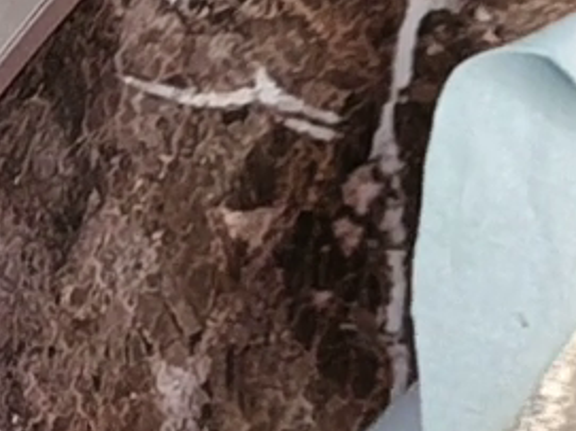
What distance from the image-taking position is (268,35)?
0.726 ft

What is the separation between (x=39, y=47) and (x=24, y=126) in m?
0.03

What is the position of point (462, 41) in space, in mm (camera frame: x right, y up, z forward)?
(53, 54, 215)

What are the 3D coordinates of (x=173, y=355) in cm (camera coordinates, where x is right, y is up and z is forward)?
(-3.4, -4.1, 21.3)

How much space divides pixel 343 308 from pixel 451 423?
0.290 ft

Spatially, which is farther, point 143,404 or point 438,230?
point 143,404

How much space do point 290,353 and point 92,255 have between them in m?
0.07

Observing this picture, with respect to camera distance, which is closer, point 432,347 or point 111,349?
point 432,347

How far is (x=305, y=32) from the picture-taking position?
8.67 inches

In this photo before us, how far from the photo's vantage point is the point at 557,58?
0.399ft

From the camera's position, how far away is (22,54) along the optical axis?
0.22 m

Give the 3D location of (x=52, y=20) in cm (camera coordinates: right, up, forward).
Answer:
(-7.8, 6.2, 22.4)

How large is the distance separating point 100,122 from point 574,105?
0.489ft

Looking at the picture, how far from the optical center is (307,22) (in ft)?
0.72

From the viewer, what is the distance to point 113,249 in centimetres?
21.8

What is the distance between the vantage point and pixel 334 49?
219mm

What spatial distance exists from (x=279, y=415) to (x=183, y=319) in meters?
0.04

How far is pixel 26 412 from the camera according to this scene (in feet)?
0.71

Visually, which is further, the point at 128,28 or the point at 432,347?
the point at 128,28

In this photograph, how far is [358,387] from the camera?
0.680 feet

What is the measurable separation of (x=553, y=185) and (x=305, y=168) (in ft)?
0.33
